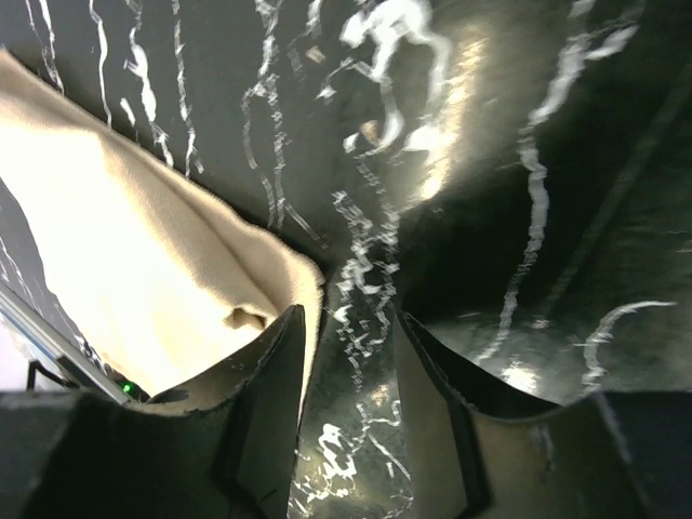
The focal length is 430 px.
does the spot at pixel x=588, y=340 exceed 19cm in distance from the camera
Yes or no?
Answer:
no
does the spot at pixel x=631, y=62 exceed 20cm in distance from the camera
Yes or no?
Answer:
no
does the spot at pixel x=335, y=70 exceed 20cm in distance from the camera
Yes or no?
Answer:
no
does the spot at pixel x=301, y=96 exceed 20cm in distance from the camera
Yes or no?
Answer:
no
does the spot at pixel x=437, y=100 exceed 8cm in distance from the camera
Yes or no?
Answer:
yes
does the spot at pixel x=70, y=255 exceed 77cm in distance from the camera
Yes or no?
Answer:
no
